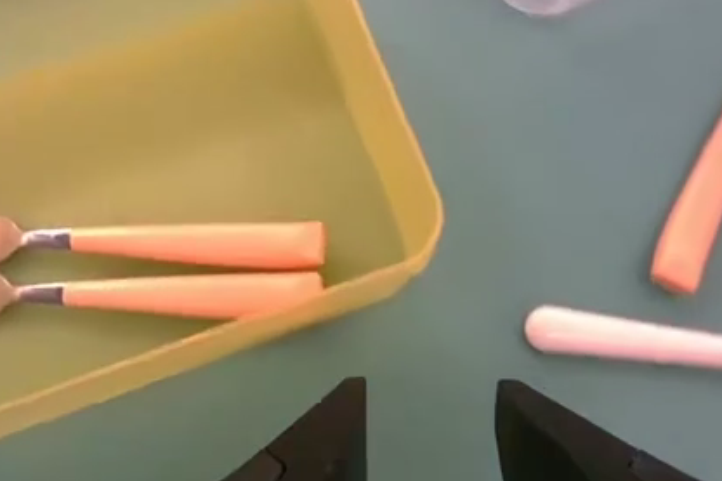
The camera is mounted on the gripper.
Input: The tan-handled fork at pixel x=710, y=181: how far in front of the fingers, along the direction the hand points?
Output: That'd be 14.5 cm.
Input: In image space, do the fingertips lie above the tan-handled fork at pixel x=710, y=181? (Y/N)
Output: N.
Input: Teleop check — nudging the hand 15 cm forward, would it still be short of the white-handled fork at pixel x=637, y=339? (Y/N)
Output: N
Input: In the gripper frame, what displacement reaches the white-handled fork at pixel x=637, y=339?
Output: The gripper should go 9.3 cm to the right, 3.6 cm down and 11.2 cm forward.
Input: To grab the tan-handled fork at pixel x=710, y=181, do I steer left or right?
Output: The answer is right.
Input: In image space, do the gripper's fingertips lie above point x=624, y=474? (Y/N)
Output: Y.
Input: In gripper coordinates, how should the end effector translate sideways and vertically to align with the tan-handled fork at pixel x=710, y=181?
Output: The alignment correction needed for the tan-handled fork at pixel x=710, y=181 in gripper coordinates is 12.9 cm to the right and 2.3 cm up.
